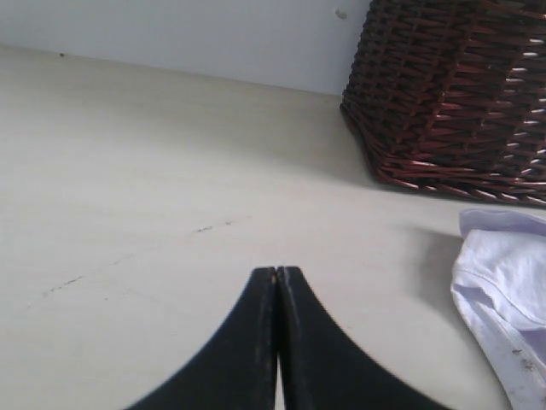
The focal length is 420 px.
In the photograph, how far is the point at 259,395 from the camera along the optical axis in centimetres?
6.1

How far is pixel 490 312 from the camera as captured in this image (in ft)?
1.155

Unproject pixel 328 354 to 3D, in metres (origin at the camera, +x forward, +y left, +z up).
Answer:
(0.073, -0.010, -0.029)

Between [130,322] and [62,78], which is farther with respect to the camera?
[62,78]

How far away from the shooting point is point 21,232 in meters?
0.340

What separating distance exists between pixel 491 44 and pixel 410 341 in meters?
0.275

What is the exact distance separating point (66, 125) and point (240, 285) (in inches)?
11.47

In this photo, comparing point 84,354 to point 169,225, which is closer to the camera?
point 84,354

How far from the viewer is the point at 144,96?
57.5cm

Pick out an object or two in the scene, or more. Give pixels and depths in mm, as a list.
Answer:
- T-shirt [504, 289]: 362 mm
- basket [452, 95]: 420 mm

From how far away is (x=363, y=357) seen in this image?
7.3 cm

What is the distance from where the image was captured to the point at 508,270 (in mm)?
372

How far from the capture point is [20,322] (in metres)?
0.278

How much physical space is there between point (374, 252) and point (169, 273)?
0.191 metres

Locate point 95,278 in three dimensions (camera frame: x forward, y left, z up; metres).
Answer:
(0.317, 0.132, -0.069)

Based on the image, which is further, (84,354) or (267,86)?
(267,86)

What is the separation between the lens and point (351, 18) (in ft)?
2.121

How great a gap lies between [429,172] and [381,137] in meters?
0.069
